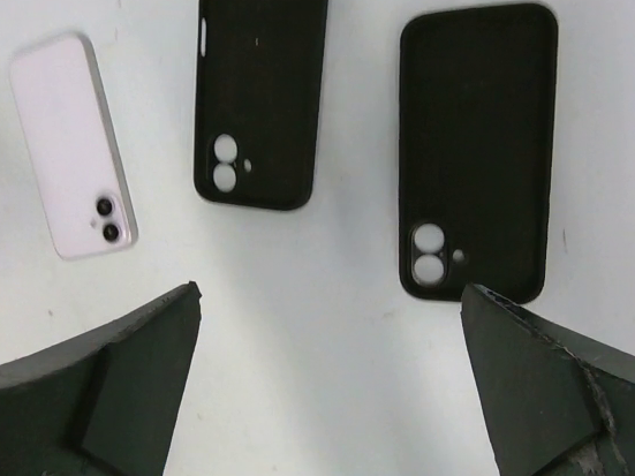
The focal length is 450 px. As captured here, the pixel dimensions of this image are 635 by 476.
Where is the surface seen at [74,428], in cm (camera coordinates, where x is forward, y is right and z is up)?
(7.9, -4.3, -3.3)

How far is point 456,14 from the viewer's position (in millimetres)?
226

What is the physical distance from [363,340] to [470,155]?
126mm

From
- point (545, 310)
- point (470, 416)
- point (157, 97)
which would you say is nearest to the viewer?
point (545, 310)

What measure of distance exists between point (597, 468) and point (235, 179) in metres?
0.249

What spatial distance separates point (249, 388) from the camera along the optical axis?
310 millimetres

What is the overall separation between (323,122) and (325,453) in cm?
21.4

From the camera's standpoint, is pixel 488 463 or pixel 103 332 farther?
pixel 488 463

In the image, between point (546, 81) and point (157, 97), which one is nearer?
point (546, 81)

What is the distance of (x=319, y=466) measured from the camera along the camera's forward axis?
0.301 metres

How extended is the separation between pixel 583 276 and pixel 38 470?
244 millimetres

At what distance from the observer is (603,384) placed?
0.070 meters

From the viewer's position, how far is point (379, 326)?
0.894 feet

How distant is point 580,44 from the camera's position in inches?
8.53

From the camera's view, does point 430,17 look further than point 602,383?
Yes

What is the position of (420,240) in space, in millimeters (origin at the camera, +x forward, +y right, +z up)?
(253, 58, -1)

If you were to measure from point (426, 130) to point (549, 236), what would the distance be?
0.086 m

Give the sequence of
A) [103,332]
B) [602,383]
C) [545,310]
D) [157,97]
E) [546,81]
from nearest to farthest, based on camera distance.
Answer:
1. [602,383]
2. [103,332]
3. [546,81]
4. [545,310]
5. [157,97]

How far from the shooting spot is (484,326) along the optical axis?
125 mm

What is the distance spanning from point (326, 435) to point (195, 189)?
0.604ft

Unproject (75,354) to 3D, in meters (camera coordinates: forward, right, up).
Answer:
(0.090, -0.048, -0.023)

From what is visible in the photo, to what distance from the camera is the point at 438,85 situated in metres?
0.234

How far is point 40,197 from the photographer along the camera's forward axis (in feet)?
1.131
